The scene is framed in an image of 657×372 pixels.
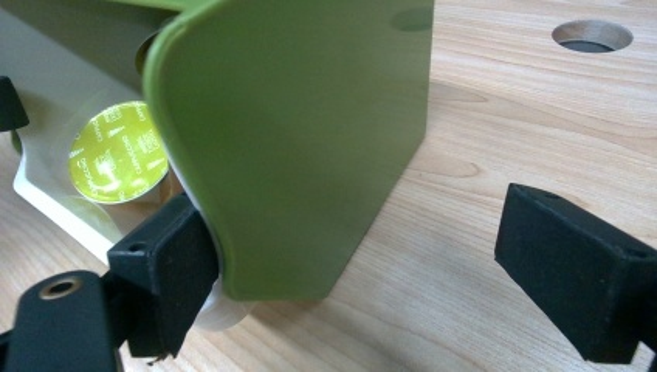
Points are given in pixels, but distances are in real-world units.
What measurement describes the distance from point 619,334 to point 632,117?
190 millimetres

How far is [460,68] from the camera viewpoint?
0.250 metres

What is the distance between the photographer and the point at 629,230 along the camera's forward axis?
0.494 feet

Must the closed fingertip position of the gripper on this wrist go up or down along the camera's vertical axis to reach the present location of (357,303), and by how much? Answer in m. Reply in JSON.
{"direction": "down", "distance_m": 0.046}

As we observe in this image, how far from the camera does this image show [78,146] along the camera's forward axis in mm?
143

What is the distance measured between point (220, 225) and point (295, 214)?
1.52 inches

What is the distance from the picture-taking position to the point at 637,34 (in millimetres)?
242

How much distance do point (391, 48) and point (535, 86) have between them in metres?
0.152

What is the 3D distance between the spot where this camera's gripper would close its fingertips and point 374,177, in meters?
0.047

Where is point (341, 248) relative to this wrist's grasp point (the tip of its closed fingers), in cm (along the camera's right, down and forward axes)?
(-0.3, 2.1, 3.6)

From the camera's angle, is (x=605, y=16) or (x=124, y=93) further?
(x=605, y=16)

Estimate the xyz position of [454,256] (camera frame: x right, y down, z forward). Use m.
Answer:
(0.059, 0.033, 0.157)

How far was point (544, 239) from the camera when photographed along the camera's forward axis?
0.076 m

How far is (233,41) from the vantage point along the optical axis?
0.213 ft

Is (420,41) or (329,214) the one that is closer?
(329,214)

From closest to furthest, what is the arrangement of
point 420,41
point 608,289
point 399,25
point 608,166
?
point 608,289 → point 399,25 → point 420,41 → point 608,166

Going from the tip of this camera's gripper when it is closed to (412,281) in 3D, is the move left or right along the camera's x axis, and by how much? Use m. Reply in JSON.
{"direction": "right", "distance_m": 0.030}

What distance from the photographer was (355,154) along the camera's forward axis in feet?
0.428

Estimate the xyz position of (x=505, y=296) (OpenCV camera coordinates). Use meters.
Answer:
(0.075, 0.047, 0.142)

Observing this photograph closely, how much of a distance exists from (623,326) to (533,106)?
0.184m

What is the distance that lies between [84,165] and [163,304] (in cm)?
11.2

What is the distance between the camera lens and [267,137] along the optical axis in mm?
83

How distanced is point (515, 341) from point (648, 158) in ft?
0.414

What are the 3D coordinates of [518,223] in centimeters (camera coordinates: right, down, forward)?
(4.8, 1.0, 8.4)

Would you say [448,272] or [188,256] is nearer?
[188,256]

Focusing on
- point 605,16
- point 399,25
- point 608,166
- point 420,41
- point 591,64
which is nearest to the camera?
point 399,25

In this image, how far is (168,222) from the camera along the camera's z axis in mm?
66
